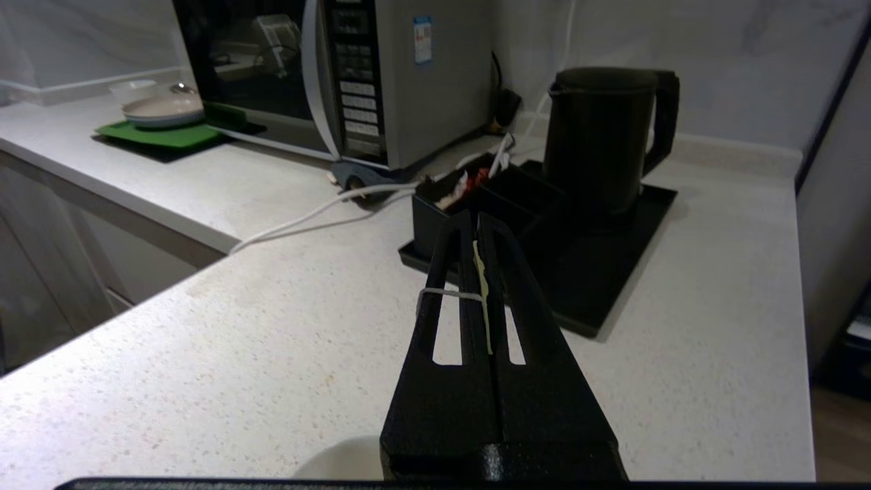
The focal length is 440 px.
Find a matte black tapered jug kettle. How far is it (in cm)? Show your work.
Position in the image: (597, 160)
Opposite edges: (603, 230), (616, 68)
Span in the image = sqrt((616 - 603)^2 + (230 - 68)^2) = 163 px
Real span ≈ 19.6 cm
Distance from the camera = focal length * real span / span in the image = 440 * 19.6 / 163 = 52.9 cm
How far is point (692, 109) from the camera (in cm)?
75.3
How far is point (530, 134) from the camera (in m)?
0.901
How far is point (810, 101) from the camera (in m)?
0.665
